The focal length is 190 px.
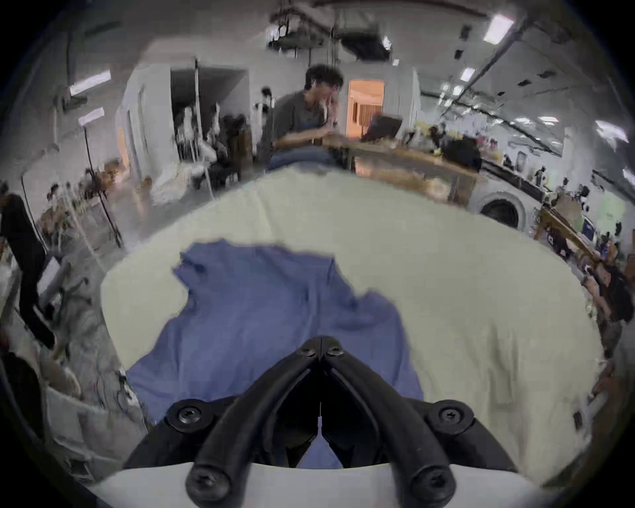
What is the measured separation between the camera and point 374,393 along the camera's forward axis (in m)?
0.061

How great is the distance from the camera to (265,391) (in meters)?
0.062

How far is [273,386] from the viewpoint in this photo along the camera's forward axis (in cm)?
6.5

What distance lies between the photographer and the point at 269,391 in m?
0.062
